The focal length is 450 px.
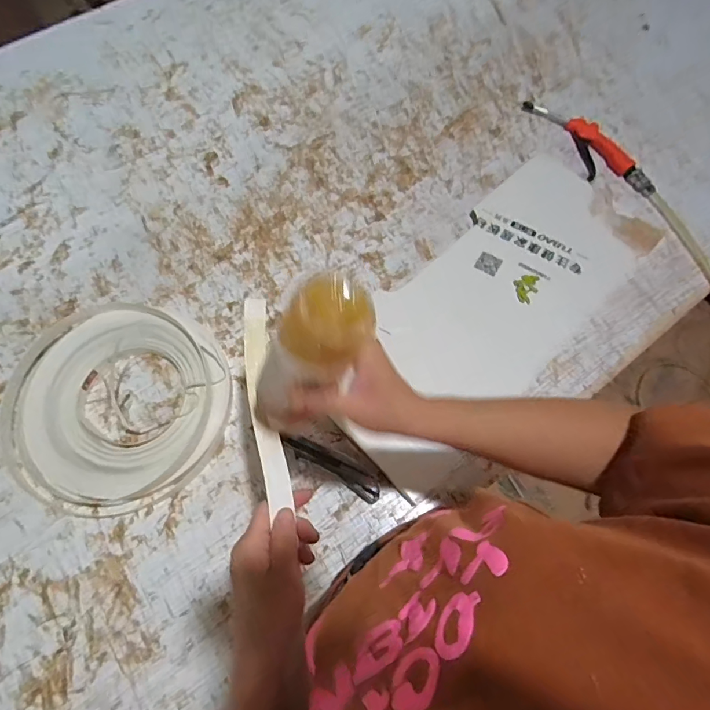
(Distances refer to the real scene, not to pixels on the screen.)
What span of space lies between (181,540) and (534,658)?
0.463 m

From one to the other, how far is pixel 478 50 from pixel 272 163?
1.559 ft

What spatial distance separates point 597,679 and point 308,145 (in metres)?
0.813

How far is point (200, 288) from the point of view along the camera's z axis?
688 mm

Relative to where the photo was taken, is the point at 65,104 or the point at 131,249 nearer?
the point at 131,249

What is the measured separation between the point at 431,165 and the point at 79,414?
673 millimetres

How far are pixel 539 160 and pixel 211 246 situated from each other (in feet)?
1.876

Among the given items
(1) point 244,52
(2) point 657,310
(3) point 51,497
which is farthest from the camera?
(1) point 244,52

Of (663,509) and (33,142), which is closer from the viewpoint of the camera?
(663,509)

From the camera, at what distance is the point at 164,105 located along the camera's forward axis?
0.823 metres

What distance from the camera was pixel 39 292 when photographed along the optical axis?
673 mm

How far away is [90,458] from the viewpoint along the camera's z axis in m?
0.572

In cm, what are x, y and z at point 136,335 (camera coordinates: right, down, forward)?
(-30.1, -2.8, 62.1)

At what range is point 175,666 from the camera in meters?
0.508

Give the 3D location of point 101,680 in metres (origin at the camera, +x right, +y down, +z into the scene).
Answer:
(-0.282, 0.361, 0.499)

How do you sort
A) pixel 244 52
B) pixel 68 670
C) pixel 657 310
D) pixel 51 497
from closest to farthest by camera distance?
1. pixel 68 670
2. pixel 51 497
3. pixel 657 310
4. pixel 244 52

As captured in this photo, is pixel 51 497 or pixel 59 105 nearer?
pixel 51 497

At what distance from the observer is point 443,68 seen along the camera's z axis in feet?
2.838

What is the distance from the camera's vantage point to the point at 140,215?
0.733 metres

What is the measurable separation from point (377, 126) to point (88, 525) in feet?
2.533

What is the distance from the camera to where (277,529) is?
36.3cm

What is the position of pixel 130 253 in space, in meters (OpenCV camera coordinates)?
(-0.353, -0.159, 0.706)

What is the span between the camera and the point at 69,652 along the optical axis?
50.6cm
